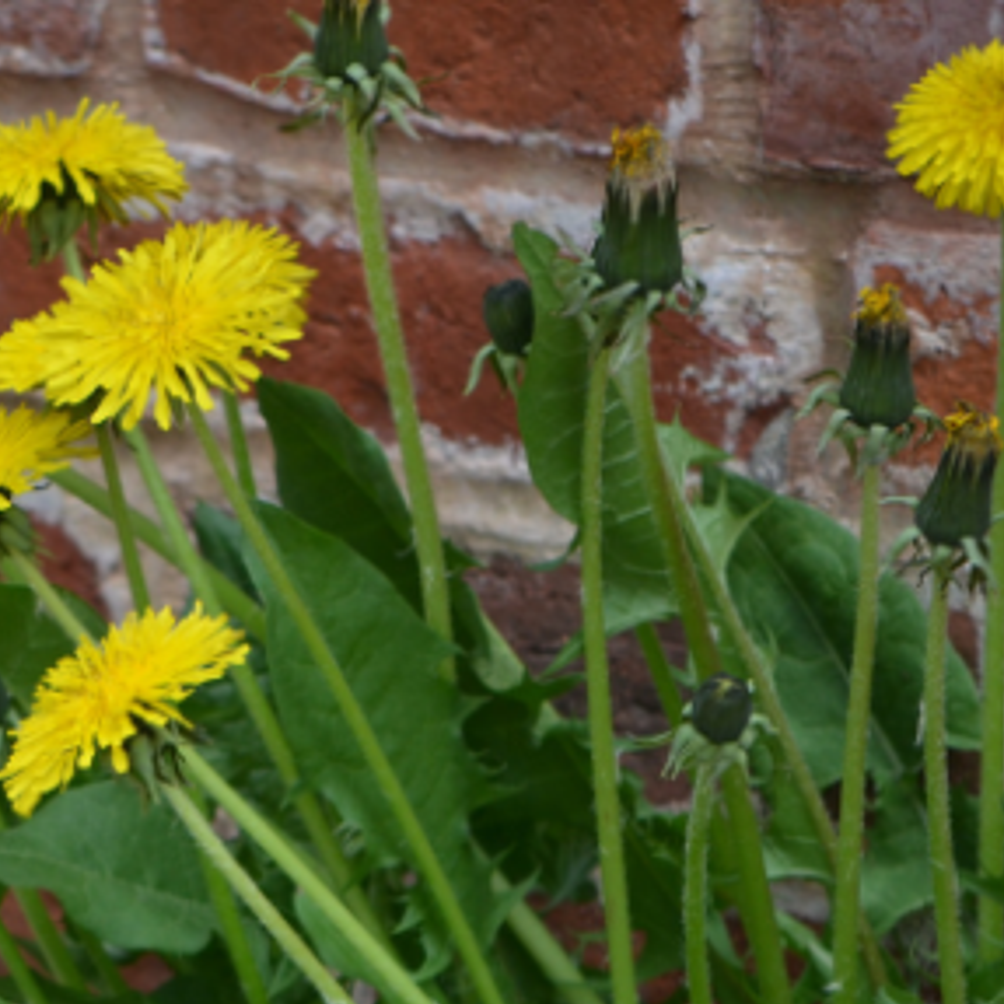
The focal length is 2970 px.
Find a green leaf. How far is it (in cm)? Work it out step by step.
Pixel: (386, 704)
Edge pixels: (278, 508), (481, 928)
Apparent size = sqrt((481 - 278)^2 + (928 - 508)^2) = 466 px
Real size: about 6.5 cm
Distance = focal length * real size / apparent size = 2970 * 6.5 / 466 = 41.4 cm
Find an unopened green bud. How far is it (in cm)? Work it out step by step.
Pixel: (638, 215)
Edge pixels: (638, 288), (641, 127)
Apparent size = sqrt((641 - 638)^2 + (288 - 127)^2) = 161 px
Real size: about 1.9 cm
Distance = focal length * real size / apparent size = 2970 * 1.9 / 161 = 35.0 cm
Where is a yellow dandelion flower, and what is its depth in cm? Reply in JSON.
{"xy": [162, 323], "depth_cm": 37.5}
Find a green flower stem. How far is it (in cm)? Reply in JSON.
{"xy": [851, 981], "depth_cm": 38.4}
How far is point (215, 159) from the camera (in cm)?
49.5
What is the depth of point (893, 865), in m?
0.447
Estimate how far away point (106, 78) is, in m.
0.495
